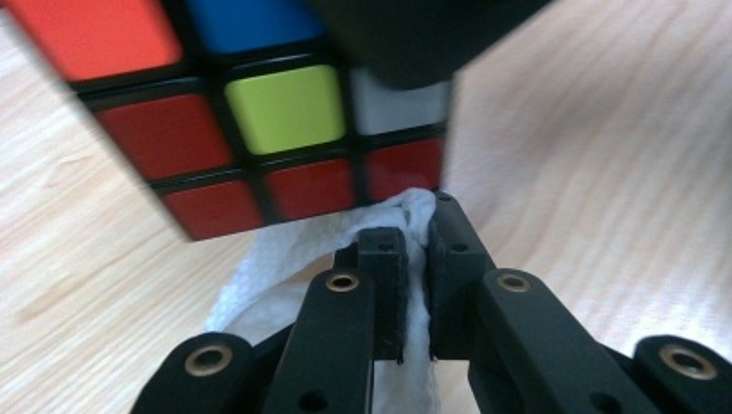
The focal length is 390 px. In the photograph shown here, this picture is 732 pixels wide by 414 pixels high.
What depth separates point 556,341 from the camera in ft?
0.207

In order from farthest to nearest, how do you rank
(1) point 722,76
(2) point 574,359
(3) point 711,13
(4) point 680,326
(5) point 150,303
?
1. (3) point 711,13
2. (1) point 722,76
3. (5) point 150,303
4. (4) point 680,326
5. (2) point 574,359

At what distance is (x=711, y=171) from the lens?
13.9cm

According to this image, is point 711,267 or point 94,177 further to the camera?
point 94,177

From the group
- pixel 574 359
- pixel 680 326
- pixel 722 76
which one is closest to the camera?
pixel 574 359

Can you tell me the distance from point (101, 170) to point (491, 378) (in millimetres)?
181

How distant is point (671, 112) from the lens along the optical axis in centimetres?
15.6

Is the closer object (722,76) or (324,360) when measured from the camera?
(324,360)

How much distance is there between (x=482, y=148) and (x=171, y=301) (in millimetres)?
130

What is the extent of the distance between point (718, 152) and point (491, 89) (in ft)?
0.287

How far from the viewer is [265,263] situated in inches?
5.47

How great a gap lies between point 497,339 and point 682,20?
0.206m

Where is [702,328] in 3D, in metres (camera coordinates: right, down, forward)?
(0.098, 0.035, 0.112)

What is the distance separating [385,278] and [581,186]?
0.319ft

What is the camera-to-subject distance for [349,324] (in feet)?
0.221

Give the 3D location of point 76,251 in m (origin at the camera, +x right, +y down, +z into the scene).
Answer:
(-0.114, 0.017, 0.153)

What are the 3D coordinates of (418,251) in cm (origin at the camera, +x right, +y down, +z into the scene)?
(1.3, 1.1, 9.5)

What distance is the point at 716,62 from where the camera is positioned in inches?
6.62

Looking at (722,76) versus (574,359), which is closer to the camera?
(574,359)

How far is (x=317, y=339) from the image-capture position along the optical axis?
64mm

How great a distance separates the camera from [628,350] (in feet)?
0.364

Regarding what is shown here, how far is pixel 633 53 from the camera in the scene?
17.7 centimetres

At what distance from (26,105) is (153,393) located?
0.751 feet
